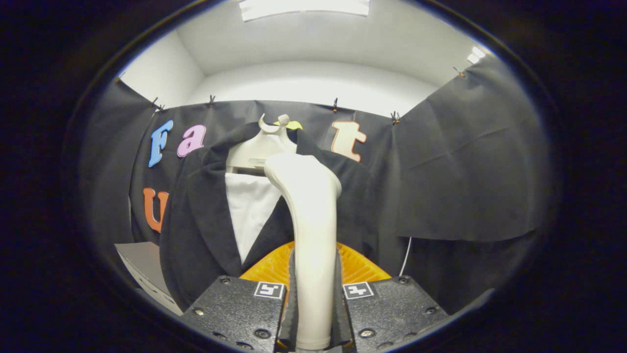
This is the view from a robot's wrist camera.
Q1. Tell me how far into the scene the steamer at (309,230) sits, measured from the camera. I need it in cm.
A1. 11.2 cm

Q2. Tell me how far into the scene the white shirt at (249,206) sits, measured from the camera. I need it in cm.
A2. 22.2 cm

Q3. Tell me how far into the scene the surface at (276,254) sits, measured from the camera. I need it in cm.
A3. 11.1 cm

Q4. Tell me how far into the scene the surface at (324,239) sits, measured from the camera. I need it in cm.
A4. 10.9 cm

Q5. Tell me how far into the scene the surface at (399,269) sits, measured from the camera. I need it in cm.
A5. 61.0 cm

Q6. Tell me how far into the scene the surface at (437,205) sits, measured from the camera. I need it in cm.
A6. 45.2 cm

